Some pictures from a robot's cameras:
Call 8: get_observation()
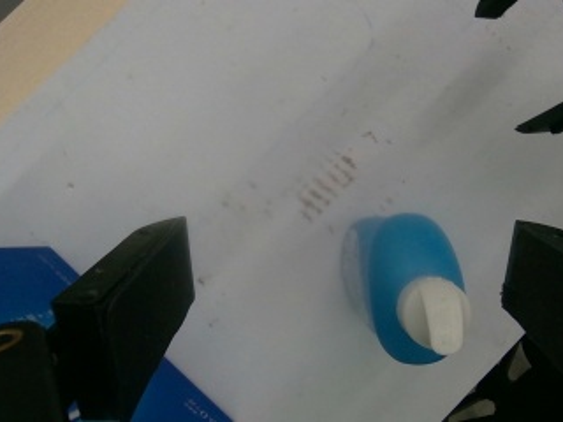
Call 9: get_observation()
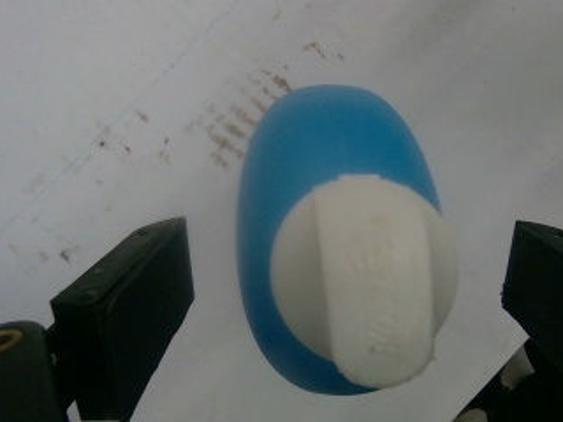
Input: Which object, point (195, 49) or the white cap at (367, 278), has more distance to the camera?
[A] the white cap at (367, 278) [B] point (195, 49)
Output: B
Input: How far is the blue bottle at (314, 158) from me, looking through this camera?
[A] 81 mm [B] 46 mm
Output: A
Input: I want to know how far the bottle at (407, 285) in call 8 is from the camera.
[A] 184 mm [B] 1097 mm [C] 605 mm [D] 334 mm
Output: A
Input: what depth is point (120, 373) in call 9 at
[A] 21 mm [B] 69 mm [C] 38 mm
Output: B
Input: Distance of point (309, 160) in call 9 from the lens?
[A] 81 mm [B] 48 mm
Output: A
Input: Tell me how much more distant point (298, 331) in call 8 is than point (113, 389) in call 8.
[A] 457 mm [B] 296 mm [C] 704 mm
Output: B
